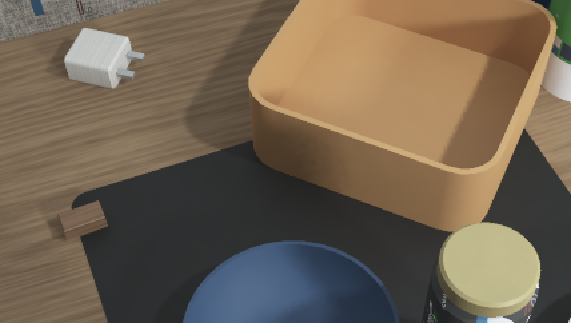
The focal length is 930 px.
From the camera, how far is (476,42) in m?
0.810

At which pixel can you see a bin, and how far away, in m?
[400,87], 0.794 m

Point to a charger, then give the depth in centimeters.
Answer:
(100, 59), 78.9 centimeters

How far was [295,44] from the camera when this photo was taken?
77.4 centimetres

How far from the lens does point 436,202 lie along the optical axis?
0.681m

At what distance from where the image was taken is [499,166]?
668 millimetres

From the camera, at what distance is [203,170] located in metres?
0.746

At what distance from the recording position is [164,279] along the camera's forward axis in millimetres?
683

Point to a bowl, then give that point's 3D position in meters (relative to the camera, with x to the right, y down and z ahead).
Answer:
[294, 316], at (0.006, 0.110, 0.656)

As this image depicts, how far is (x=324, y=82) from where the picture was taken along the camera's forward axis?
799 mm

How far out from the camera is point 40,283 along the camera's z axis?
683 mm
